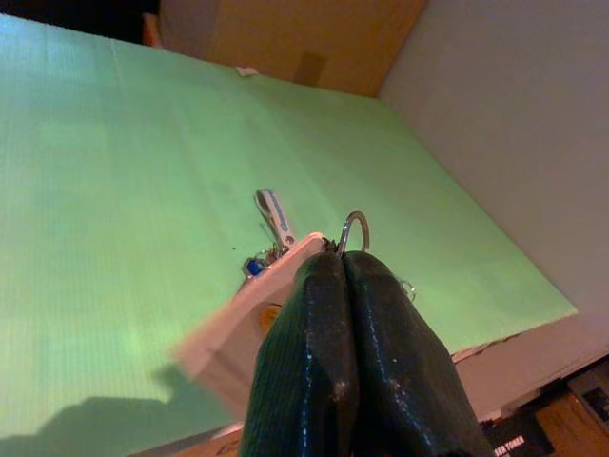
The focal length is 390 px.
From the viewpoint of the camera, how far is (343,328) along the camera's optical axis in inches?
2.52

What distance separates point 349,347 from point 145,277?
0.23 m

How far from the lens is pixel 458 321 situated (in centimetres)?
36.3

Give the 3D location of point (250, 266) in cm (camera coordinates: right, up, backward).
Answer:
(-4.6, -2.9, -30.5)

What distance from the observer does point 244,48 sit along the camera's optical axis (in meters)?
0.54

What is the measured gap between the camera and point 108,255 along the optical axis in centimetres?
26.2

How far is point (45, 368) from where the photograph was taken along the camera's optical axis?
7.76 inches

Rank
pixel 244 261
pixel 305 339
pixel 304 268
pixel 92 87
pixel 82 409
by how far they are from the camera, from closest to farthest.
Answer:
pixel 305 339 < pixel 304 268 < pixel 82 409 < pixel 244 261 < pixel 92 87

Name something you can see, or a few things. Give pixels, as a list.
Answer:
- key ring (355,232)

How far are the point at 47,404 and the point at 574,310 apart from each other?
0.53m

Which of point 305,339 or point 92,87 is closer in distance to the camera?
point 305,339

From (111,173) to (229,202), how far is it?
101 millimetres

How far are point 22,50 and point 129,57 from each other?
0.12 metres

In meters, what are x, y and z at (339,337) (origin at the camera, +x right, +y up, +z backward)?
(0.005, -0.017, -0.062)

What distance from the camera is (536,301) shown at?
1.481ft

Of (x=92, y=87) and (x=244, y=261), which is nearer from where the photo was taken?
(x=244, y=261)

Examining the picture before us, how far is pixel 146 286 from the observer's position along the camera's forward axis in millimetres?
255

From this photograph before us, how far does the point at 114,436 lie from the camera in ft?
0.61
